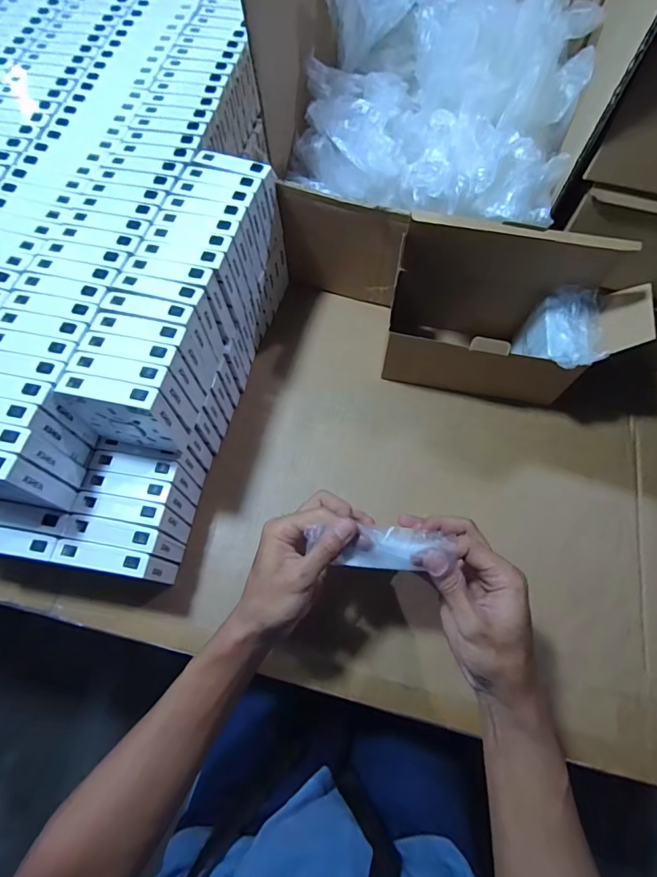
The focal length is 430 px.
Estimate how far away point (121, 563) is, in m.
0.41
